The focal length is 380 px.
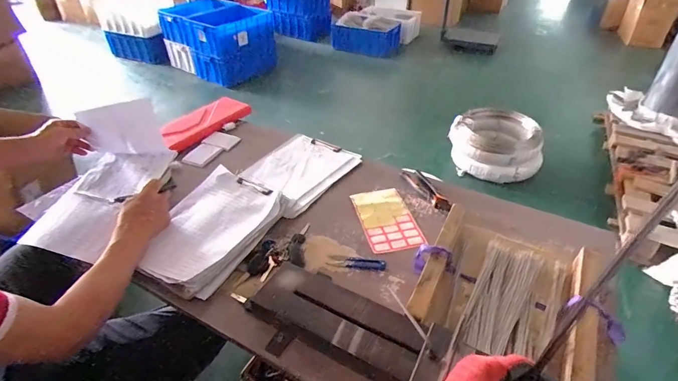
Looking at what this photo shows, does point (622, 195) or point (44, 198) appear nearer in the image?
point (44, 198)

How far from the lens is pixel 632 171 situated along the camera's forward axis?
1.720 metres

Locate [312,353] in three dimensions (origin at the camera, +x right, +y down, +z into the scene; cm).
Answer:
(-4.2, 25.8, 60.7)

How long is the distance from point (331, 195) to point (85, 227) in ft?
1.731

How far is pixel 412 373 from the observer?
533mm

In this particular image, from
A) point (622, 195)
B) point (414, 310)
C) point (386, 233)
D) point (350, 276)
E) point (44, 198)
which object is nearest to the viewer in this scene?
point (414, 310)

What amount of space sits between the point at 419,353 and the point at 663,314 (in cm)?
133.9

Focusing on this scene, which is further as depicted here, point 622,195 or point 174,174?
point 622,195

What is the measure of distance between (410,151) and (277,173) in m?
1.619

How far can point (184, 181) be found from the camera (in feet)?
3.100

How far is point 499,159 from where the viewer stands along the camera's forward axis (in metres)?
1.837

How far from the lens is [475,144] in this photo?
186.5 cm

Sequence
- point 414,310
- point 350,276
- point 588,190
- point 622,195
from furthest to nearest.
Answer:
point 588,190, point 622,195, point 350,276, point 414,310

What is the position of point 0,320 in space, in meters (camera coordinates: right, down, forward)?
(-0.408, 0.157, 0.464)

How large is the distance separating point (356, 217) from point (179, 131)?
55.4cm

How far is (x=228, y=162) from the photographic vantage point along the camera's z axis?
117.7 centimetres

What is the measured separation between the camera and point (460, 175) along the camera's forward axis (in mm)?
1933

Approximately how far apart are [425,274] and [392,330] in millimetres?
122

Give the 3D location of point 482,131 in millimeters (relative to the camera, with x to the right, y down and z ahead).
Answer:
(741, -306, 1983)

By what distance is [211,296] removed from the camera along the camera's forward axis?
2.266 feet

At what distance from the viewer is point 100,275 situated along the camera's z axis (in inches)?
27.91

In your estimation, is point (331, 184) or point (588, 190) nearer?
point (331, 184)

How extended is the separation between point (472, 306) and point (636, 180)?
1510mm
